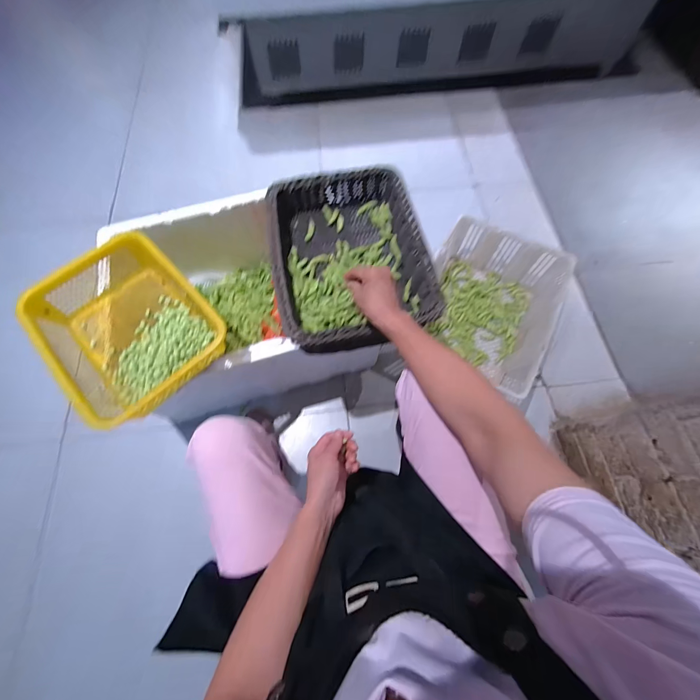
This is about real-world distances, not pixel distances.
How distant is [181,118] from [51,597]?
1723 millimetres

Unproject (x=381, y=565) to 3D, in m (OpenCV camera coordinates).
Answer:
(0.039, 0.266, 0.390)

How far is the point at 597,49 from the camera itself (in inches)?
50.08

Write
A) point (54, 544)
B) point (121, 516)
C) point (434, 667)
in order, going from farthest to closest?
point (121, 516) > point (54, 544) > point (434, 667)

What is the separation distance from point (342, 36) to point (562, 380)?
4.827ft

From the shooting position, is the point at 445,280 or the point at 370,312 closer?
the point at 370,312

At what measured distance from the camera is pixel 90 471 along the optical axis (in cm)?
88.6

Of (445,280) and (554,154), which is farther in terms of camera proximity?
(554,154)

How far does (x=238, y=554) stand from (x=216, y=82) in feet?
6.186

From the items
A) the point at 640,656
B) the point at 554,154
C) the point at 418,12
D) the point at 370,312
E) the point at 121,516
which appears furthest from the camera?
the point at 554,154

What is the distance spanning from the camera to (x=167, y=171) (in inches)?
51.58

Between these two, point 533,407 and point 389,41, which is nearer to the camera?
point 533,407

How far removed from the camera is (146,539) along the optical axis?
0.959 m

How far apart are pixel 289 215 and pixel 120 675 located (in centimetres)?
129.7

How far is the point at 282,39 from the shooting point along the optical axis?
1181mm

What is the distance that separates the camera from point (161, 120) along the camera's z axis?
4.358 feet

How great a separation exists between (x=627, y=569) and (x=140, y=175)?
170.8cm

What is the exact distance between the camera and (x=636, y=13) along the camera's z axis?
1147 mm

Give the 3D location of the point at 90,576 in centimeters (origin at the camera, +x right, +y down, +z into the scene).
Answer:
(-71.3, 62.3, 87.1)

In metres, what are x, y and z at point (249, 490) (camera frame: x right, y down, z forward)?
(-0.136, 0.189, 0.426)

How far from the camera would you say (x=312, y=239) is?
74.4cm

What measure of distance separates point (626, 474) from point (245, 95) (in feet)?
6.378

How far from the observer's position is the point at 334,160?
1316mm
